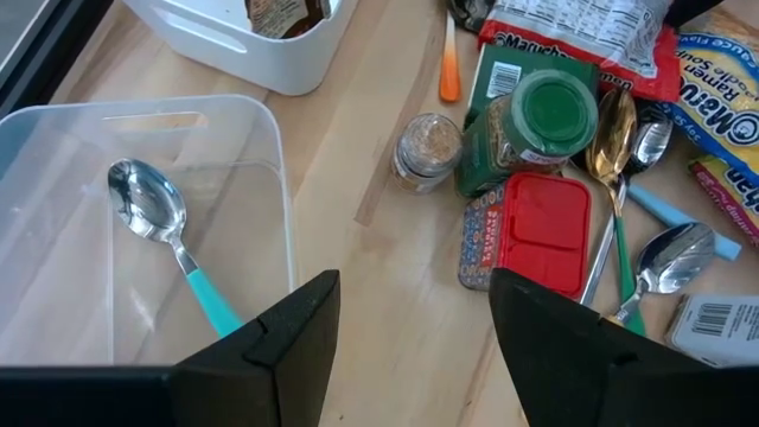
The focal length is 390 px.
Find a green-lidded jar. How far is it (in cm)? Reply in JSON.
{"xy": [534, 129], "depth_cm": 18.0}
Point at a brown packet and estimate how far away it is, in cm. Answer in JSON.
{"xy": [282, 18], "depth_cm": 22.7}
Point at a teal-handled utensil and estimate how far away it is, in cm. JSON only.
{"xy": [146, 197], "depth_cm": 23.8}
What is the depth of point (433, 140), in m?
0.227
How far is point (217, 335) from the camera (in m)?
0.252
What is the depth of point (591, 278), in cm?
28.0
